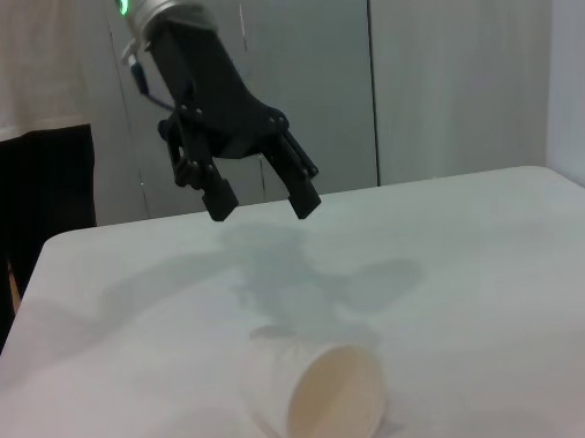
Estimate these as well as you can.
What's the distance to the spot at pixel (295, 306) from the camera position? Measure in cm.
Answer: 63.0
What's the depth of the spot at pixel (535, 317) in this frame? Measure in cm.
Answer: 57.9
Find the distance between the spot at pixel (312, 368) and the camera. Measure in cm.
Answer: 43.3
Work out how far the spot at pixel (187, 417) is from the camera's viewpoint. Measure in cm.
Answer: 50.1
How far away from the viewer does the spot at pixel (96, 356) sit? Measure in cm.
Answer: 58.5
